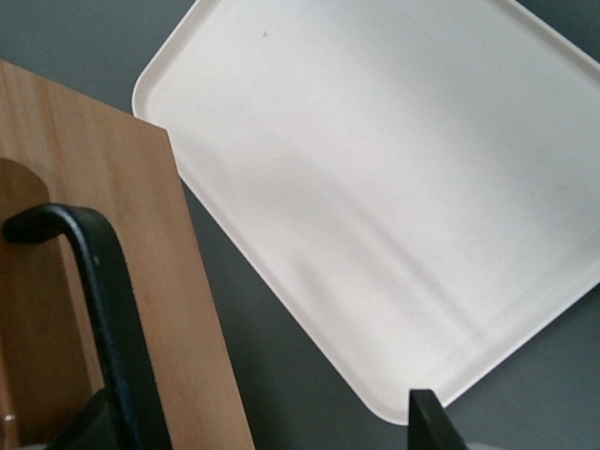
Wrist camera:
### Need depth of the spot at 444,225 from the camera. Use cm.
About 34.8 cm

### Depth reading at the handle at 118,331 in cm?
About 11.6 cm

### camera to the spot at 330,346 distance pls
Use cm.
About 37.5 cm

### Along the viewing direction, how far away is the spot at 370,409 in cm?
About 35.5 cm

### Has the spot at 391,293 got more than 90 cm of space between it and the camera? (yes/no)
No

